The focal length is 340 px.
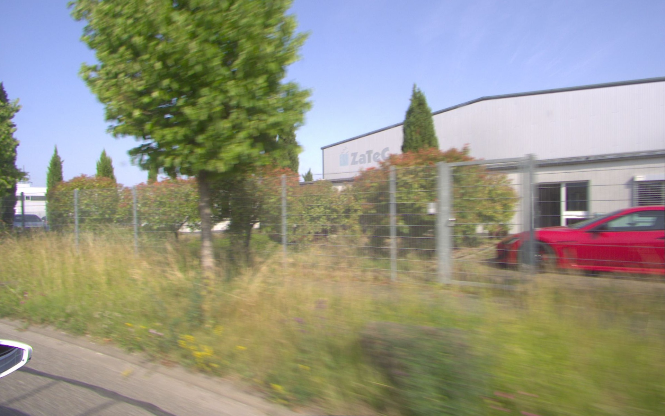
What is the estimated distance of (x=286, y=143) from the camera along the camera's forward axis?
513cm

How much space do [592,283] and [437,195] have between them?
10.3ft

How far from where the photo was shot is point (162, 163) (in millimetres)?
4210

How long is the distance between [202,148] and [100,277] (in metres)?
3.58

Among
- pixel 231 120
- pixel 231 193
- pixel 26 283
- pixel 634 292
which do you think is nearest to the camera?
pixel 231 120

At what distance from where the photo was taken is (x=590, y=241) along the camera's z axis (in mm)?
6621

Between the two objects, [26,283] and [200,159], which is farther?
[26,283]

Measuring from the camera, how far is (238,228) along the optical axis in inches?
324

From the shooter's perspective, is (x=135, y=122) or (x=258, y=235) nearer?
(x=135, y=122)

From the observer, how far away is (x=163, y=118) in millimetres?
3813

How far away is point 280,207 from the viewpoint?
8.07 m

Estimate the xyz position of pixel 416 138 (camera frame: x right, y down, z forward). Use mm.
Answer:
(3598, -3122, 14596)

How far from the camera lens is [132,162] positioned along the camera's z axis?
4.06m

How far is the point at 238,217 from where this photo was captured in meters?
8.03

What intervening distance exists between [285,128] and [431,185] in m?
4.47

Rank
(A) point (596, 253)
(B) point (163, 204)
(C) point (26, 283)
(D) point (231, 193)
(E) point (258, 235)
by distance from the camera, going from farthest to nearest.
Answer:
(E) point (258, 235) → (B) point (163, 204) → (D) point (231, 193) → (A) point (596, 253) → (C) point (26, 283)

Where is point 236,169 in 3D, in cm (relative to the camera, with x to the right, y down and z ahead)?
(-120, -53, 423)

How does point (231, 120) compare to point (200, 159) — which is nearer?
point (231, 120)

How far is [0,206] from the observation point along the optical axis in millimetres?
13814

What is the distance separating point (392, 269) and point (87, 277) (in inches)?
207

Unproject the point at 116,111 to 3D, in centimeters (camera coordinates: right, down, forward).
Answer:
(-242, -111, 381)

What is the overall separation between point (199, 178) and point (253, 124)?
1.06m

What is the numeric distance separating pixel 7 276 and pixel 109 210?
582cm
